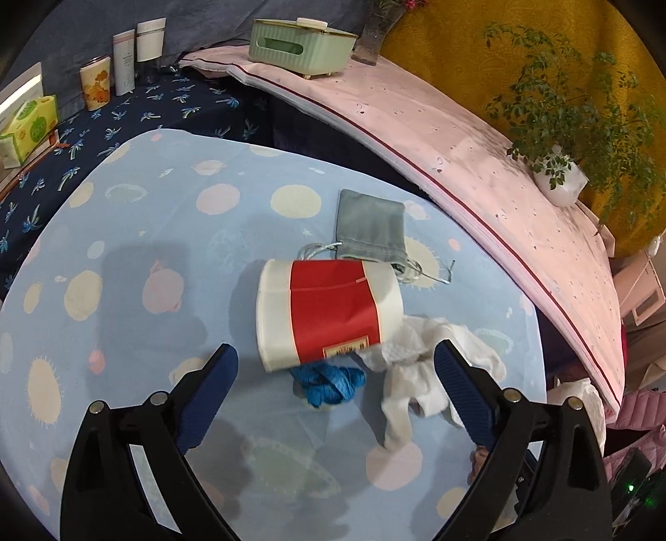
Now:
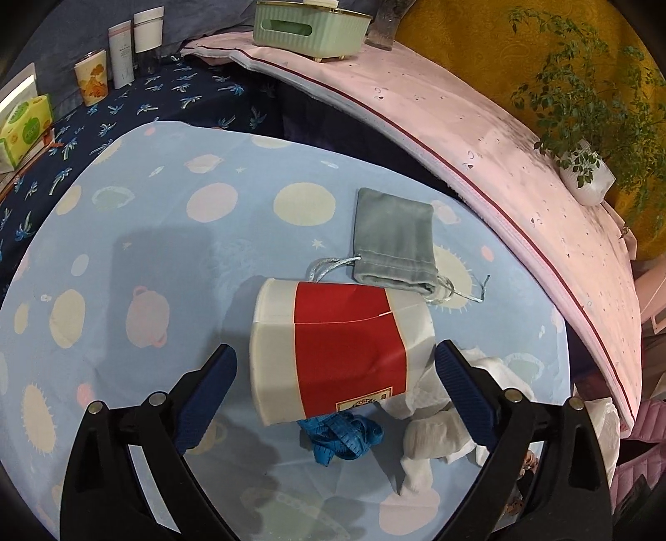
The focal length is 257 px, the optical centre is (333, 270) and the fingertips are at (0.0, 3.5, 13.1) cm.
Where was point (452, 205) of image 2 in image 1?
[422, 204]
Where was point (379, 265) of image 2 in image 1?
[357, 249]
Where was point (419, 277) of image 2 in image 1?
[391, 259]
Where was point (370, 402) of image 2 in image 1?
[351, 351]
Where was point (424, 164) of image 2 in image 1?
[398, 169]
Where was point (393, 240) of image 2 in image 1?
[369, 230]
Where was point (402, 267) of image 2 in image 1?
[377, 251]
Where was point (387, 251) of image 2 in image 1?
[364, 238]
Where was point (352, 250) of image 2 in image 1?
[335, 238]
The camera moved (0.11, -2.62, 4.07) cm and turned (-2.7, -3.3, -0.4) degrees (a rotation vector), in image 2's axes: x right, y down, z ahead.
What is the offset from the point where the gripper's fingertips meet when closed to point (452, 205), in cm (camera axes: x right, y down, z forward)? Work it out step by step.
In image 1: (422, 204)
Lens distortion: too large to triangulate
Estimated depth ~ 26.4 cm
Right of the camera ~ 13.5 cm
Down from the camera ~ -7.4 cm
From the fingertips = (right, down, depth) - fingertips = (13.5, -7.4, 26.4) - (0.0, 3.5, 13.1) = (13.5, -10.9, 13.3) cm
Would closing now pinch that exact spot? no
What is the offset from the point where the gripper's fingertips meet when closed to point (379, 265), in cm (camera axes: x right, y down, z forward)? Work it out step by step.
In image 1: (357, 249)
Lens distortion: small
Corrected for the turn = (357, 249) rotated by (2.7, 3.3, 0.4) degrees = (372, 237)
Parallax in y = 237 - 265 = -28 px
Pixels from centre = 237 - 270 = -33 px
Depth = (focal length * move down - pixels from centre * move ahead) / parallax = (257 * (-2.62) - (-33) * 4.07) / (-28) = (-673.34 - (-134.31)) / (-28) = -539.03 / (-28) = 19.3 cm
Right of the camera = (x - centre x) * depth / focal length = (379 - 333) * 19.3 / 257 = 3.5 cm
Down from the camera = (y - centre y) * depth / focal length = (265 - 270) * 19.3 / 257 = -0.4 cm
From the fingertips = (right, down, depth) - fingertips = (3.5, -0.4, 19.3) - (0.0, 3.5, 13.1) = (3.5, -3.9, 6.2) cm
Would closing now pinch that exact spot? no
